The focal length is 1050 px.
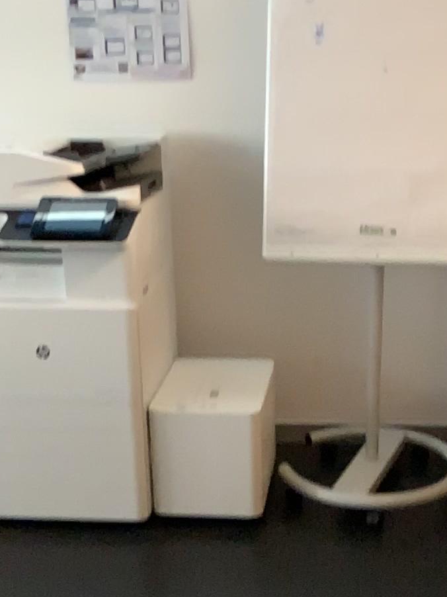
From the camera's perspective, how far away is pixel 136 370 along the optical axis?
3.27 m

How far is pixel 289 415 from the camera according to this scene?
13.0ft

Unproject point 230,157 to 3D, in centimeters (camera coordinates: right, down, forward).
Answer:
(3, -49, 375)

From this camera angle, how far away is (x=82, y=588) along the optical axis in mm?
3032

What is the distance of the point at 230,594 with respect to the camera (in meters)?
2.98

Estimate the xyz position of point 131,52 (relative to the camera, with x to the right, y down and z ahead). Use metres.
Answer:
(-0.31, -0.83, 3.68)

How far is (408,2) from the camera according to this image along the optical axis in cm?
322

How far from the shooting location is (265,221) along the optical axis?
10.8 ft

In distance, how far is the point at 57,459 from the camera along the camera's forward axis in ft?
10.7

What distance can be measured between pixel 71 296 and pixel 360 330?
3.93 feet

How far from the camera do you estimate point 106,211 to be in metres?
3.13

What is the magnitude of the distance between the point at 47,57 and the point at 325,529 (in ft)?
6.09

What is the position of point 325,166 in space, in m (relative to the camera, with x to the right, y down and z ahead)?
(0.31, -0.40, 3.27)

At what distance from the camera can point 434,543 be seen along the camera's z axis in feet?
10.8
